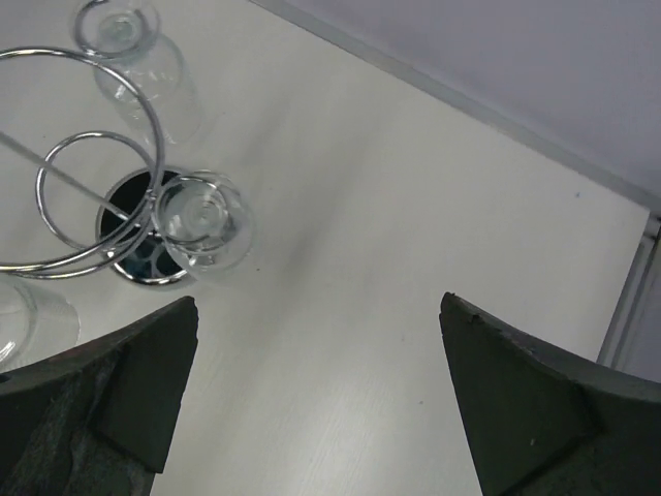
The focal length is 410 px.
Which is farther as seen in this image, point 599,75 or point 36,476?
point 599,75

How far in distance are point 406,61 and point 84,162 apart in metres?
0.435

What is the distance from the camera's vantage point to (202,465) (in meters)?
0.431

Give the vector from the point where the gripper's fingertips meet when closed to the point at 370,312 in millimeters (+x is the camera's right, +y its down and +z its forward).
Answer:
(50, 51, 326)

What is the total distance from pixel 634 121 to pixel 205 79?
519mm

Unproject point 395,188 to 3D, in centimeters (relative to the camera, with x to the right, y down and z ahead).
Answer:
(8.1, -7.9, 50.8)

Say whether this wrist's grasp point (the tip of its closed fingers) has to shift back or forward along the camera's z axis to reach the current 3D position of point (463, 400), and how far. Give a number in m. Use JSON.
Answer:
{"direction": "back", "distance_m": 0.022}

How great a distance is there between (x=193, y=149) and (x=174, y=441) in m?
0.338

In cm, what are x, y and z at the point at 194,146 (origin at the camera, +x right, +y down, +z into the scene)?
(-16.8, -13.1, 50.0)

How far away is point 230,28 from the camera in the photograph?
537 millimetres

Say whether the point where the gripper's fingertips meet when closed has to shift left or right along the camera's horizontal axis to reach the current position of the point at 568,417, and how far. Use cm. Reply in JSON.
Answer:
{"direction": "right", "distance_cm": 4.7}

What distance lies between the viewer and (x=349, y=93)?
531 millimetres

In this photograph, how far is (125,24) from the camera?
0.267m

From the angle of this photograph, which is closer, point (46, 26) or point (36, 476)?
point (36, 476)

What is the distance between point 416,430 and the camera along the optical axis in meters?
0.453

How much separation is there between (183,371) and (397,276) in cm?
37.6

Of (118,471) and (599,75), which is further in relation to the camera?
(599,75)

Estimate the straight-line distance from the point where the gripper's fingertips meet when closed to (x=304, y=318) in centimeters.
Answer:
32.6

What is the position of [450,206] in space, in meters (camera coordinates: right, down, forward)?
(0.151, -0.057, 0.509)

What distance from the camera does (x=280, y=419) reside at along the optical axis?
446 mm

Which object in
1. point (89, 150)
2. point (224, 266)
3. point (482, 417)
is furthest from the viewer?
point (89, 150)

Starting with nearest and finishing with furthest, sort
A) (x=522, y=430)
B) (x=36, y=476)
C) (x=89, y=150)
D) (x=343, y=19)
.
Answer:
(x=36, y=476) → (x=522, y=430) → (x=89, y=150) → (x=343, y=19)

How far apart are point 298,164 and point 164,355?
413 mm

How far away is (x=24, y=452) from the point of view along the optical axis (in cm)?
6.3

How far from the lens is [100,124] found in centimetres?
49.7

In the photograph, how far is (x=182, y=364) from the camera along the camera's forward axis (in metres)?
0.132

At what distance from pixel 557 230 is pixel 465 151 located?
155 mm
